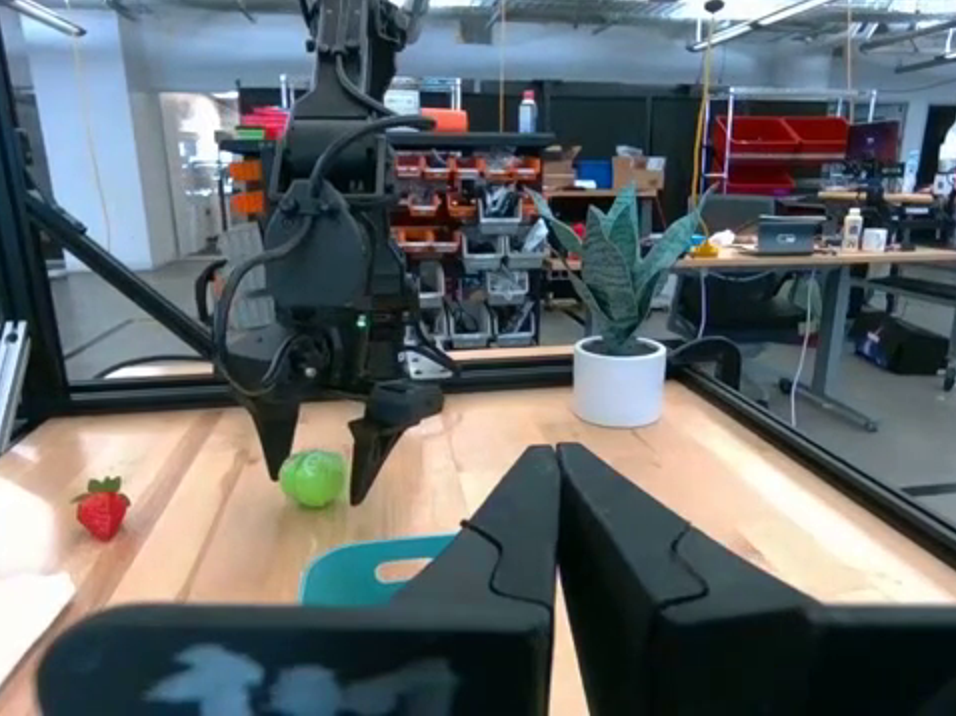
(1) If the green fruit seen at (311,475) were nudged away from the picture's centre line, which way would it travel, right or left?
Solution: left
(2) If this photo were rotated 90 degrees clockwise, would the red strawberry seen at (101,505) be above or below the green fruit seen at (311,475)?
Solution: above
